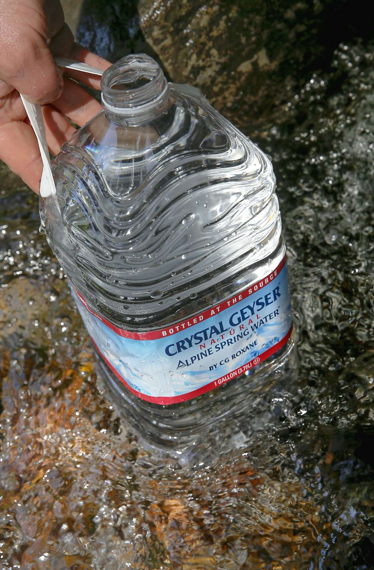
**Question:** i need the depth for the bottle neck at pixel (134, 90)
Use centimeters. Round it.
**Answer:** The bottle neck at pixel (134, 90) sits about 51 cm away.

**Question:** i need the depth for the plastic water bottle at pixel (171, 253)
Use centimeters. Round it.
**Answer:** The plastic water bottle at pixel (171, 253) sits about 52 cm away.

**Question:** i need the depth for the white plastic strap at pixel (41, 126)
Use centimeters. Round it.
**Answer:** The white plastic strap at pixel (41, 126) sits about 56 cm away.

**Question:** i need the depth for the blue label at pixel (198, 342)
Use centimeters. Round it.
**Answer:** The blue label at pixel (198, 342) sits about 52 cm away.

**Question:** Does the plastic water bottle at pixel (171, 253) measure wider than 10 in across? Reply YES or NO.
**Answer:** NO

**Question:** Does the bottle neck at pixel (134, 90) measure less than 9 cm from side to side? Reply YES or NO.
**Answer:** YES

